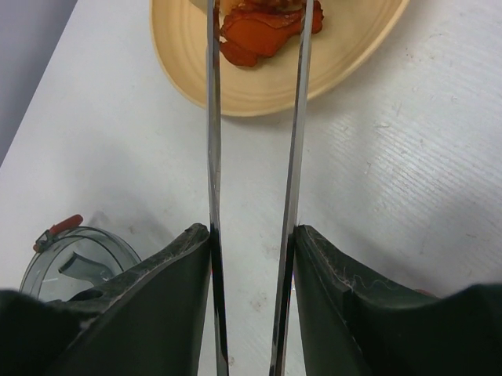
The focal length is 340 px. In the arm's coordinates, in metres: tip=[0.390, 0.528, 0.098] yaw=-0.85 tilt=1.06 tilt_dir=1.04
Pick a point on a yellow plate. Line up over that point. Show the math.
Yellow plate: at (361, 19)
Where the gripper would land: (313, 227)
Offset right in the picture ≈ 0.037 m
Offset up in the picture ≈ 0.126 m
Picture right, in the arm's axes = (cos(yaw), sin(yaw)) = (cos(-0.85), sin(-0.85)) = (0.660, -0.751)
Picture up, in the arm's axes = (-sin(yaw), cos(yaw)) = (0.751, 0.660)
Move = offset right * picture right + offset up * picture up = 0.037 * (0.660, -0.751) + 0.126 * (0.751, 0.660) = (0.119, 0.055) m
Target = tip + move = (0.390, 0.528) + (0.119, 0.055) = (0.509, 0.583) m
Distance to move = sqrt(0.119^2 + 0.055^2) = 0.131 m
Lined up already (within 0.02 m)? 0.131 >= 0.02, so no
